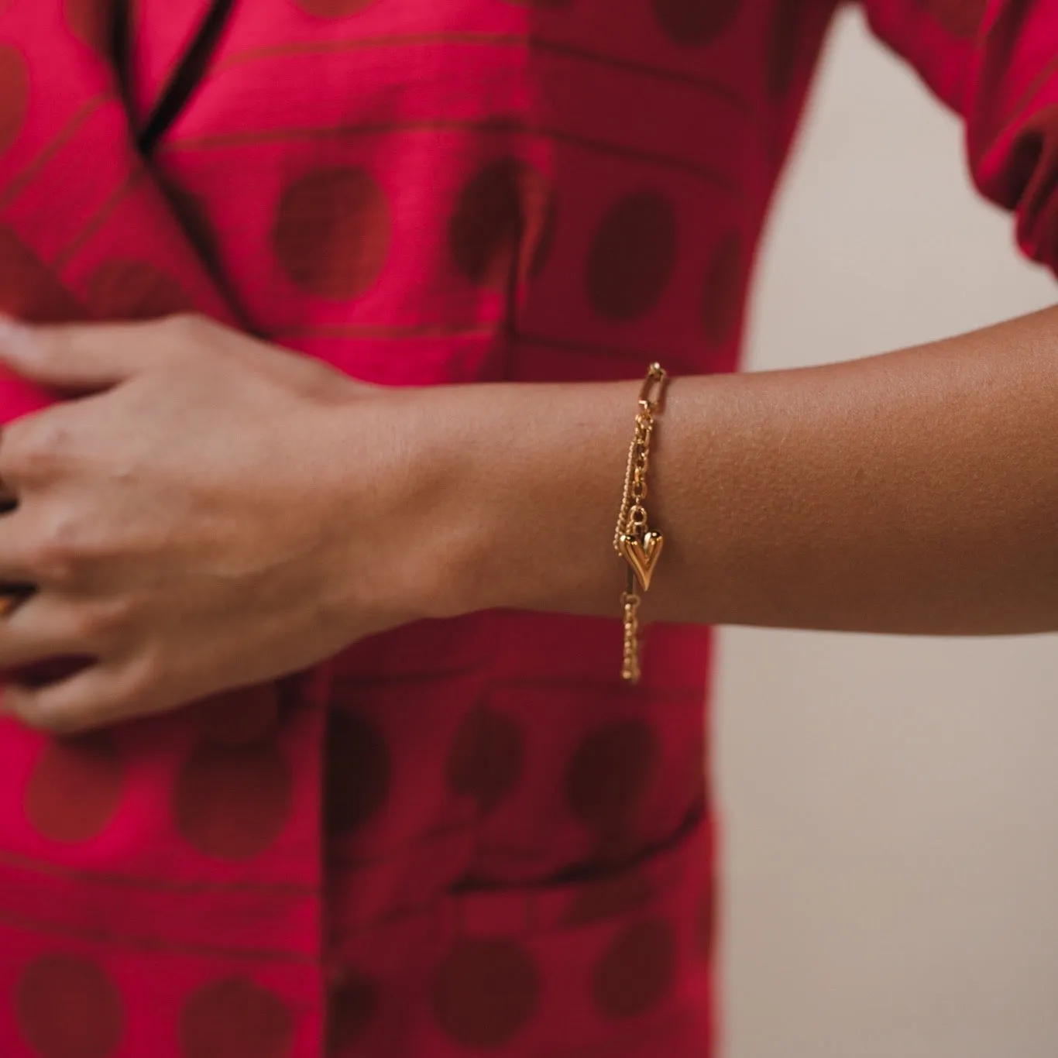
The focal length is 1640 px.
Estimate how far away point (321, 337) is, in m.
0.441
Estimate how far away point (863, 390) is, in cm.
38.3
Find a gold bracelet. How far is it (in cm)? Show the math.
Pixel: (636, 516)
Edges: (630, 681), (652, 364)
Apparent span = √((652 − 630)² + (681 − 364)²) = 318 px
True span ≈ 7.6 cm
Depth = focal length × true span / apparent span = 1640 × 7.6 / 318 = 39.2 cm
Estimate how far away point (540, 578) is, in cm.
40.5
